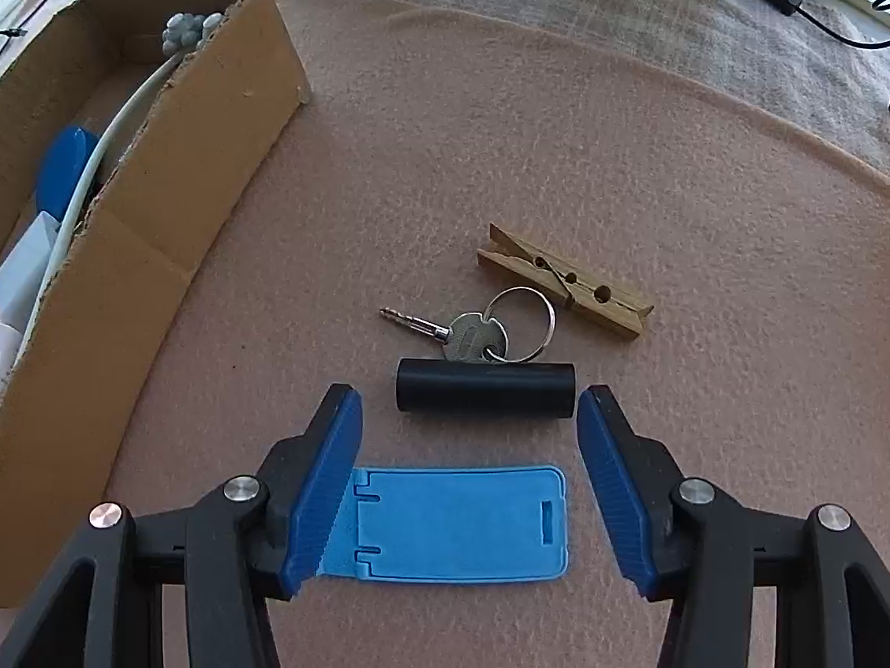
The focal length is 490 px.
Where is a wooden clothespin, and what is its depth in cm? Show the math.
Position in the image: (573, 286)
Endpoints: (490, 245), (643, 321)
Apparent size = √((643 − 490)² + (321 − 245)²) = 171 px
True size ≈ 5.7 cm
Distance = focal length × true size ÷ apparent size = 490 × 5.7 ÷ 171 = 16.3 cm
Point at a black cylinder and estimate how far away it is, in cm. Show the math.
Position in the image: (428, 385)
Endpoints: (484, 417), (486, 364)
Apparent size = √((486 − 484)² + (417 − 364)²) = 53 px
True size ≈ 1.5 cm
Distance = focal length × true size ÷ apparent size = 490 × 1.5 ÷ 53 = 13.9 cm
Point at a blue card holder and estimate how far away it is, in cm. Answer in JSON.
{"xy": [401, 524], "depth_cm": 13.0}
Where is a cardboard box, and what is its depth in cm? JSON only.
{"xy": [108, 311], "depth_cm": 12.2}
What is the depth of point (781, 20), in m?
0.221
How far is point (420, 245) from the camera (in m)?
0.169
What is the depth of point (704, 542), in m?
0.061
